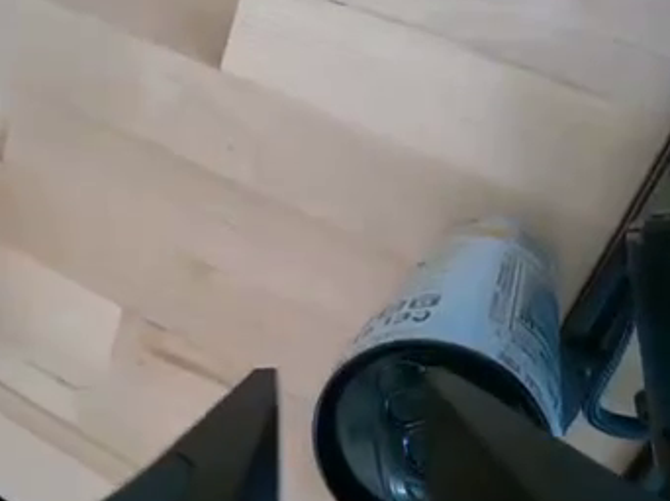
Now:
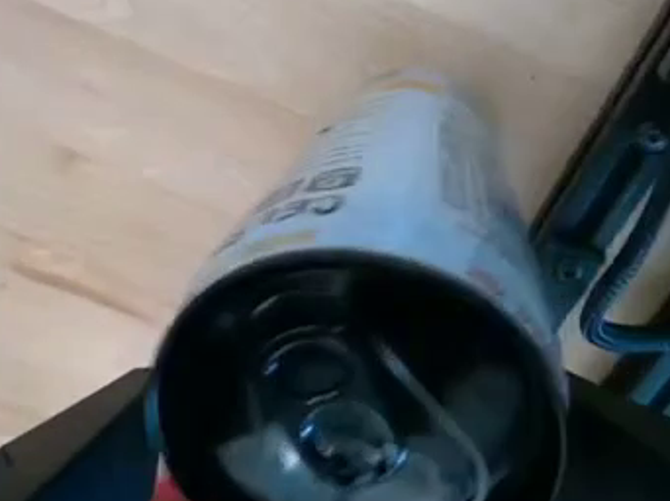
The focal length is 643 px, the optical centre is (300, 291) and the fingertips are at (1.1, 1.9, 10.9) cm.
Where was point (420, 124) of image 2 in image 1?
[486, 264]
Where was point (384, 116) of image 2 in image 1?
[462, 258]
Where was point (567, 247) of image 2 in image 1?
[580, 354]
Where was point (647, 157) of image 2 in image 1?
[630, 289]
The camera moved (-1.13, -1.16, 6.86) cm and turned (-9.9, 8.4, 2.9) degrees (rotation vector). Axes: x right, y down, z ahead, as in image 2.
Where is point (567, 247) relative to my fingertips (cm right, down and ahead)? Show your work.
Match in image 1: (580, 354)
Lens distortion: small
Corrected for the turn = (580, 354) rotated by (9.9, -8.4, -2.9) degrees = (474, 231)
Parallax in x = 474 − 567 = -93 px
Pixels from centre = 474 − 300 = 174 px
Depth = (focal length × move right − pixels from centre × move ahead) / parallax = (643 × (-1.13) − 174 × 6.86) / (-93) = (-726.59 − 1193.64) / (-93) = -1920.23 / (-93) = 20.6 cm
Right of the camera = (x − centre x) × depth / focal length = (567 − 300) × 20.6 / 643 = 8.6 cm
Down from the camera = (y − centre y) × depth / focal length = (247 − 291) × 20.6 / 643 = -1.4 cm
From the fingertips = (right, down, depth) − fingertips = (8.6, -1.4, 20.6) − (1.1, 1.9, 10.9) = (7.5, -3.3, 9.7) cm
Between the fingers? no
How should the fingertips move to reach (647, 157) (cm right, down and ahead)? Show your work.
Match in image 1: (630, 289)
Lens distortion: small
Corrected for the turn = (630, 289) rotated by (9.9, -8.4, -2.9) degrees = (520, 166)
Parallax in x = 520 − 647 = -127 px
Pixels from centre = 520 − 300 = 220 px
Depth = (focal length × move right − pixels from centre × move ahead) / parallax = (643 × (-1.13) − 220 × 6.86) / (-127) = (-726.59 − 1509.2) / (-127) = -2235.79 / (-127) = 17.6 cm
Right of the camera = (x − centre x) × depth / focal length = (647 − 300) × 17.6 / 643 = 9.5 cm
Down from the camera = (y − centre y) × depth / focal length = (157 − 291) × 17.6 / 643 = -3.7 cm
From the fingertips = (right, down, depth) − fingertips = (9.5, -3.7, 17.6) − (1.1, 1.9, 10.9) = (8.4, -5.6, 6.7) cm
Between the fingers? no
